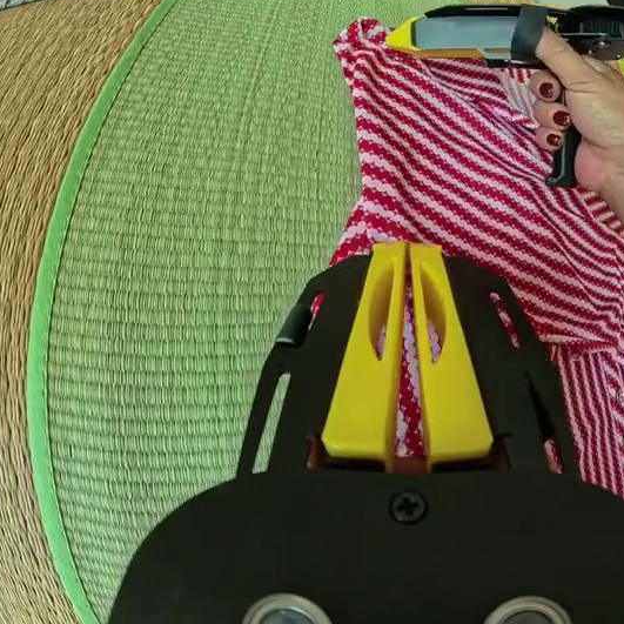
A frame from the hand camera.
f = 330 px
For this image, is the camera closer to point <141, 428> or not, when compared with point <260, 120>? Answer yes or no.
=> Yes.
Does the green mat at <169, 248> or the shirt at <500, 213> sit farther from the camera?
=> That would be the shirt.
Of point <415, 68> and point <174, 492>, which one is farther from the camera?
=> Point <415, 68> is the more distant one.
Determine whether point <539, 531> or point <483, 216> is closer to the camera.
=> Point <539, 531> is closer.
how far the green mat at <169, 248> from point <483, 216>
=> Close to 20.7 centimetres.
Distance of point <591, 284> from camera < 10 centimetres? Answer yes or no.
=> No.
